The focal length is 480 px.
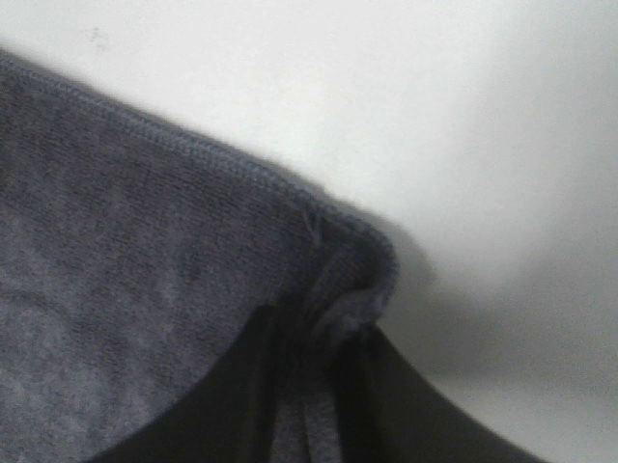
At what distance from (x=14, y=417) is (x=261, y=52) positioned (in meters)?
0.15

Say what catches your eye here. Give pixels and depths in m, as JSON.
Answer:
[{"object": "towel", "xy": [144, 290], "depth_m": 0.143}]

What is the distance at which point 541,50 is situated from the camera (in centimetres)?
10.7

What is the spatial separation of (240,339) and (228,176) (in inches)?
1.83

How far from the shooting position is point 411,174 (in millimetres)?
121

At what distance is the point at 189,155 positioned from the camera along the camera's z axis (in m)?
0.13

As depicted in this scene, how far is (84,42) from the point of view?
14.7cm

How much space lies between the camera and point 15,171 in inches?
6.10

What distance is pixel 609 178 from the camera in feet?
0.35

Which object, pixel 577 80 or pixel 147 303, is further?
pixel 147 303

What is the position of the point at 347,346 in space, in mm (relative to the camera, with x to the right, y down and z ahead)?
(8, 27, 100)

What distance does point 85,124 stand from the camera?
142 millimetres

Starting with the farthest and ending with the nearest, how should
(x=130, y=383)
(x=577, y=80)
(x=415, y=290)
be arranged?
(x=130, y=383) → (x=415, y=290) → (x=577, y=80)

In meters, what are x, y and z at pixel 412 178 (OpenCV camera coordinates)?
(0.026, -0.009, 0.121)

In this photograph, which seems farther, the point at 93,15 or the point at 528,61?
the point at 93,15

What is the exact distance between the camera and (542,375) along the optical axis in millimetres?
121

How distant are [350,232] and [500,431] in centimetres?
6.6

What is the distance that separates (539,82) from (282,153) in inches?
2.52
